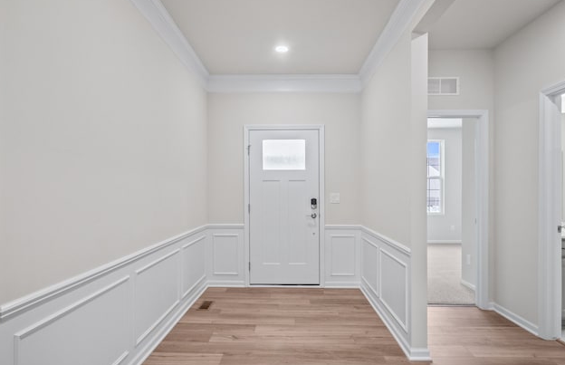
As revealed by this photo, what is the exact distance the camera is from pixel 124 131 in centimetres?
227

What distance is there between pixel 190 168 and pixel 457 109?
2999 mm

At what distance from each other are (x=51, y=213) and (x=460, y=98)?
150 inches

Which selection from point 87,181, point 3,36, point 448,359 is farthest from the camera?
point 448,359

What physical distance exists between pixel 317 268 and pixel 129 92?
3226mm

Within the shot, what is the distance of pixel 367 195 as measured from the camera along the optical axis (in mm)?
4195

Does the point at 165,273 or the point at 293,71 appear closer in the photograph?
the point at 165,273

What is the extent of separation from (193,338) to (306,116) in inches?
117

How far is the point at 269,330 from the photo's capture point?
3169 millimetres

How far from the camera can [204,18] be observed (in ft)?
9.58

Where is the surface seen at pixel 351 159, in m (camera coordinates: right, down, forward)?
(0.93, -0.30, 4.56)

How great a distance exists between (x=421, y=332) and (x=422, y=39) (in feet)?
7.46

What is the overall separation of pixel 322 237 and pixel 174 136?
2.35m

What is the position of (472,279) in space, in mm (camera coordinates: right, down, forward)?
(2416, 1234, 4329)

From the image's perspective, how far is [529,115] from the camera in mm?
3137

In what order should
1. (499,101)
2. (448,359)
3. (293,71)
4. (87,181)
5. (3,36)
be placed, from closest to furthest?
1. (3,36)
2. (87,181)
3. (448,359)
4. (499,101)
5. (293,71)

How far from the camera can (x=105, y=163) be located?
6.65 ft

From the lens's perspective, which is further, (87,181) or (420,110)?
(420,110)

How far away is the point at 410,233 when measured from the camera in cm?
265

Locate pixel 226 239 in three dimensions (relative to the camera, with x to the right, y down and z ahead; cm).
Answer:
(-75, 77, 456)

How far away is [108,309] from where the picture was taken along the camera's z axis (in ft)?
6.78

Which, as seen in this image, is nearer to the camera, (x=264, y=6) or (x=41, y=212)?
(x=41, y=212)

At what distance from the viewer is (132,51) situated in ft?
7.85
